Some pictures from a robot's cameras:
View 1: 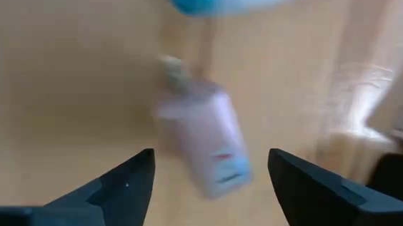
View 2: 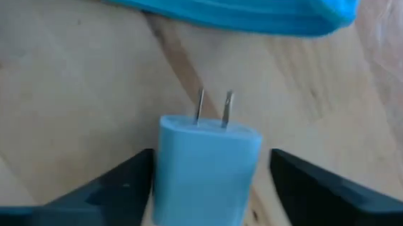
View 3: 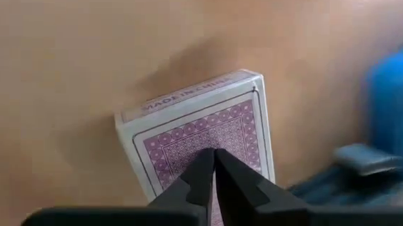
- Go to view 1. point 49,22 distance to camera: 9.1 cm
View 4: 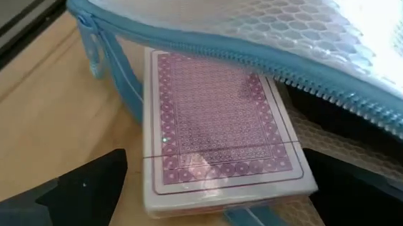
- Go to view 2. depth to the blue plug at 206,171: 8.3 cm
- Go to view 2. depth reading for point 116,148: 10.7 cm
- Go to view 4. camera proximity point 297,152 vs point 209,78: point 297,152
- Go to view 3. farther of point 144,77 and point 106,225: point 144,77
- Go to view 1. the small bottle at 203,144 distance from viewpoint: 8.1 cm
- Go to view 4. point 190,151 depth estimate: 9.3 cm
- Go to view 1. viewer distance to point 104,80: 10.4 cm
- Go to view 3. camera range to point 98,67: 8.6 cm
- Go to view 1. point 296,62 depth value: 13.4 cm
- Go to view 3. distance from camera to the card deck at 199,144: 9.8 cm
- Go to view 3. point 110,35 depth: 8.4 cm
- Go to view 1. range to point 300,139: 15.2 cm
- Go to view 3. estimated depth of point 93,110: 9.1 cm
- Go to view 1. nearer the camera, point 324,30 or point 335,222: point 335,222
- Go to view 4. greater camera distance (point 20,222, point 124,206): point 124,206
